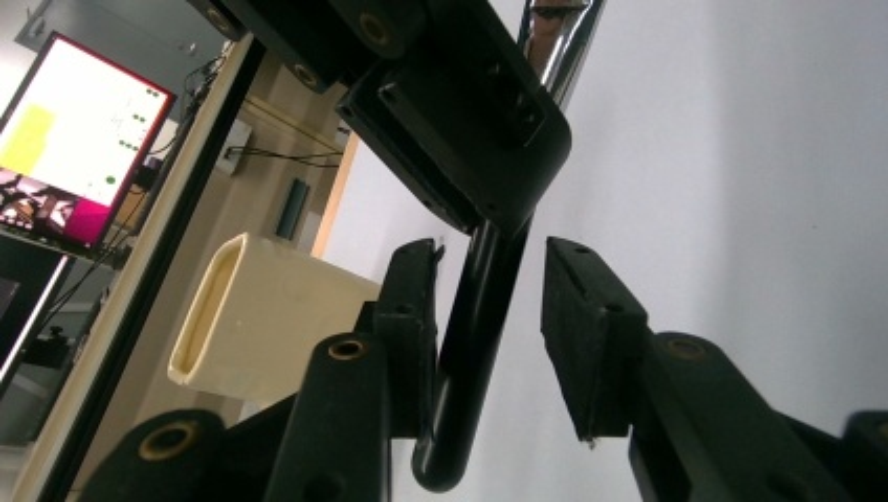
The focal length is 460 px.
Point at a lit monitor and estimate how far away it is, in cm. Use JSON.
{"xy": [74, 137], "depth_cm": 144.3}
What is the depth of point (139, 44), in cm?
263.0
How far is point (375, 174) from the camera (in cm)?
42.7
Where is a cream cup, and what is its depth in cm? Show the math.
Pixel: (262, 314)
Endpoints: (241, 399), (301, 254)
Apparent span = sqrt((301 - 241)^2 + (399 - 254)^2) = 157 px
Real span ≈ 7.9 cm
Distance from the camera = focal length * real span / apparent span = 460 * 7.9 / 157 = 23.1 cm
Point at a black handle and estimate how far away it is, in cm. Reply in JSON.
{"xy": [472, 356], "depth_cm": 9.6}
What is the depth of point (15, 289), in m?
1.354
